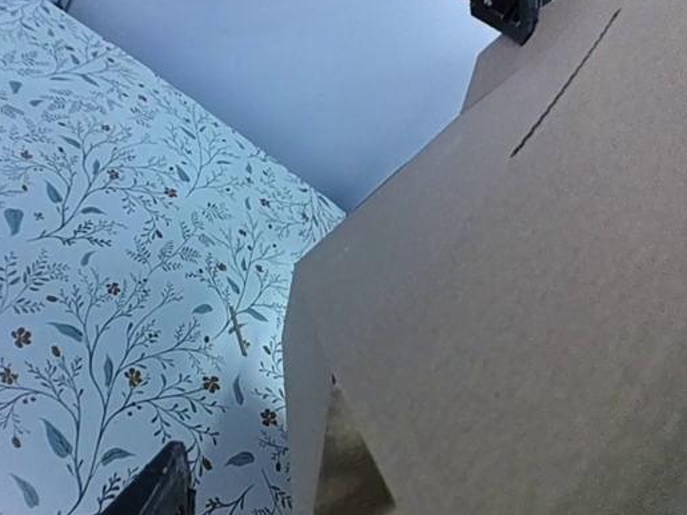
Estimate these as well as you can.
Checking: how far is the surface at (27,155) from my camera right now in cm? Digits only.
38.7
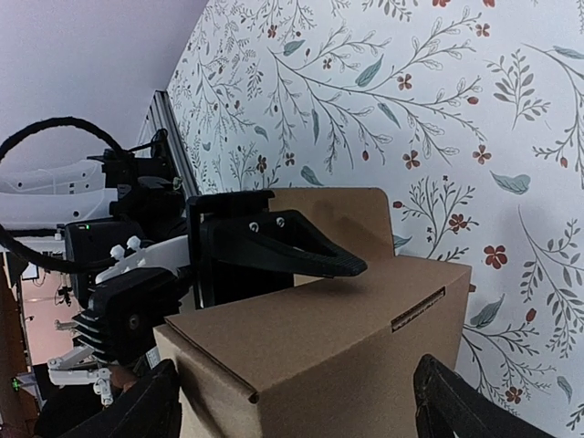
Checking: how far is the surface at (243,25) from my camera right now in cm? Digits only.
37.1
